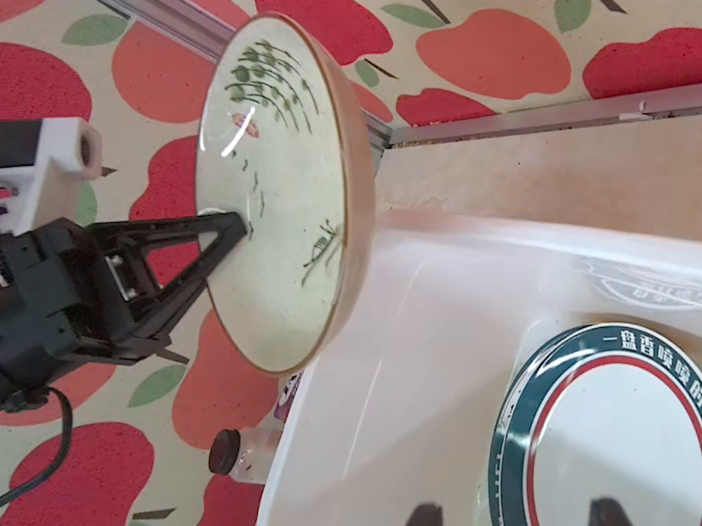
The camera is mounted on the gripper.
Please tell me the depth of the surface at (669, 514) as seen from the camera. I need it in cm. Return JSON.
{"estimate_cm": 30.5}
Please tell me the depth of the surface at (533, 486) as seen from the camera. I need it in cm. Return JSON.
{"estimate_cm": 39.9}
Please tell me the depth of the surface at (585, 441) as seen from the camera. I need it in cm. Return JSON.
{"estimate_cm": 37.3}
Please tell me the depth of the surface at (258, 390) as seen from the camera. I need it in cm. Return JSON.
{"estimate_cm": 84.9}
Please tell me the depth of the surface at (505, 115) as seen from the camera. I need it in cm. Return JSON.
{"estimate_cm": 64.3}
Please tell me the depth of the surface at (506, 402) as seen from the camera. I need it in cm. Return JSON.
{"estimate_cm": 43.2}
